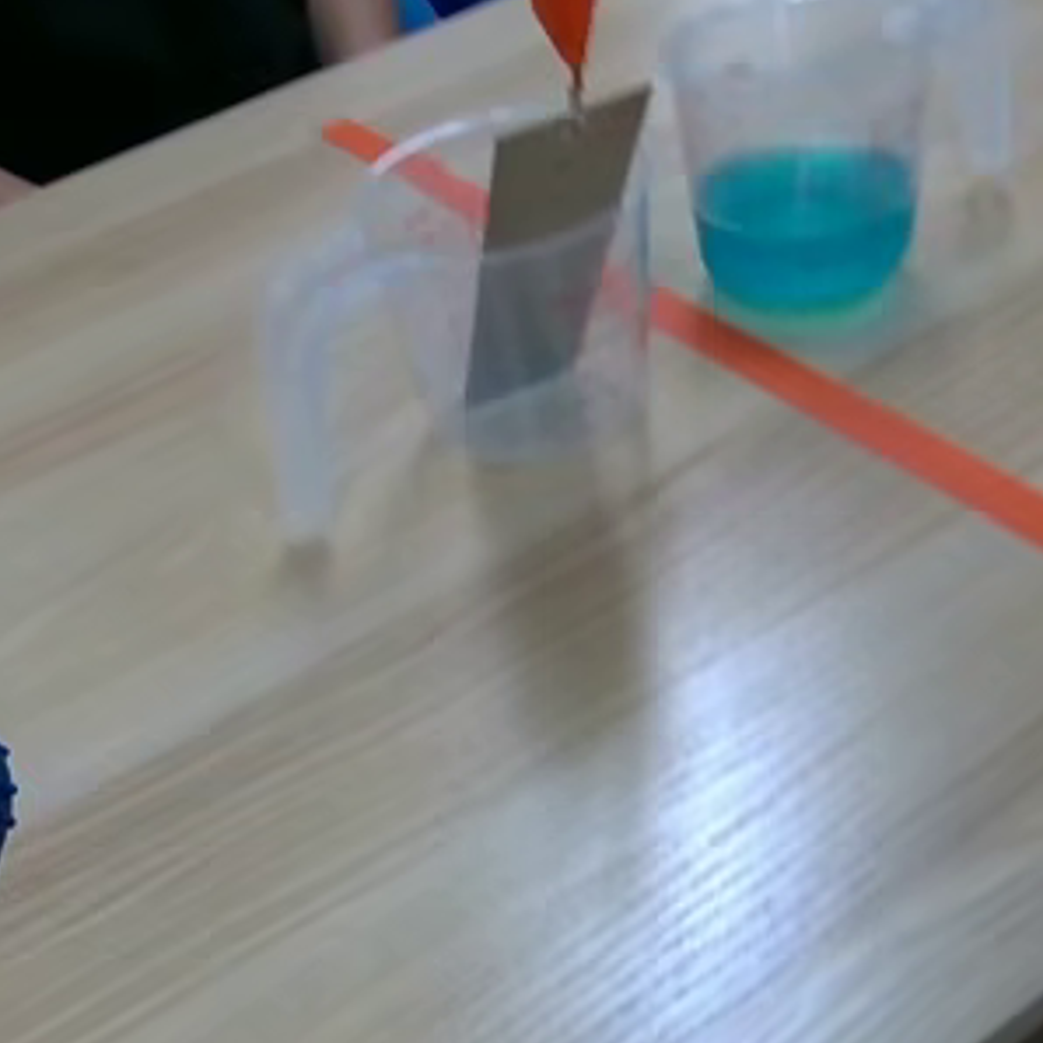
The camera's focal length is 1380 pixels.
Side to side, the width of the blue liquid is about three inches.
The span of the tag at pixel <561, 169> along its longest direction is three inches.
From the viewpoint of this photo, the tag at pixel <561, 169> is sixteen inches away.
